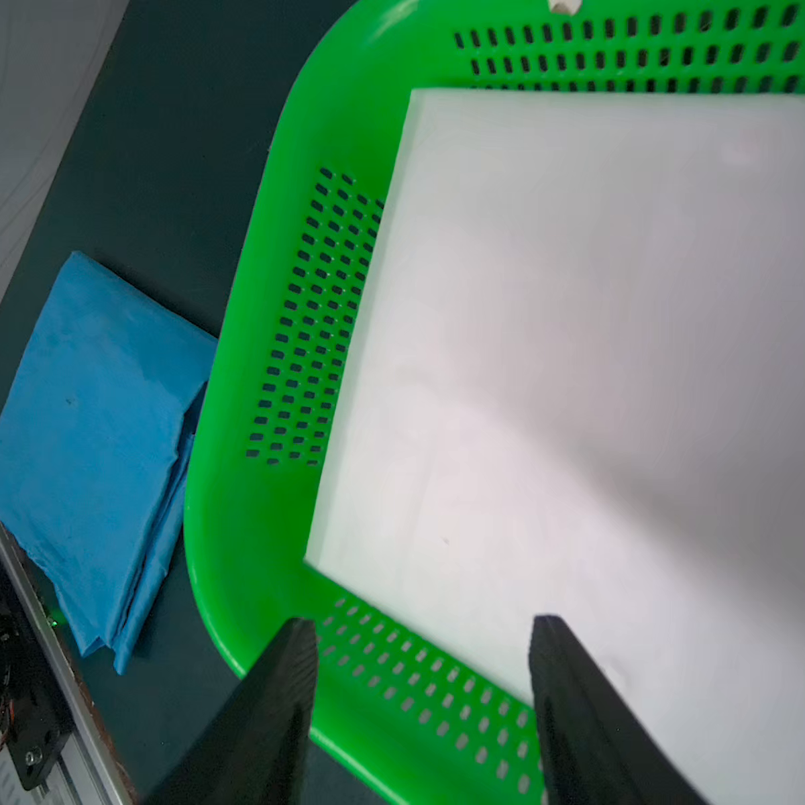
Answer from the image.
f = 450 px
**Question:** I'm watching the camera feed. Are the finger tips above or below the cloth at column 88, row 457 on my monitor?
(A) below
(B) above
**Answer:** A

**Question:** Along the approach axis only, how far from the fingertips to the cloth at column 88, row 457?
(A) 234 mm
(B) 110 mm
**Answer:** A

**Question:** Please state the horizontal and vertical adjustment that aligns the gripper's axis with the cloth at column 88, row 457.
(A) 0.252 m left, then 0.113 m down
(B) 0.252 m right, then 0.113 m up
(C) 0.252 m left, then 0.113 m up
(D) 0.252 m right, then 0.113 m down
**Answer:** A

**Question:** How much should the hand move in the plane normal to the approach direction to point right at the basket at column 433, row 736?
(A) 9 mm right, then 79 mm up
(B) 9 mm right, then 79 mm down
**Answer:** B

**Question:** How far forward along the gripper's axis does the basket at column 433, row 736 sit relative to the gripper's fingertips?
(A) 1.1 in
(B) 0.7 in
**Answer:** A

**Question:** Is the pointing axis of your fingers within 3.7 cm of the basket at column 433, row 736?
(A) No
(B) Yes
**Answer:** A

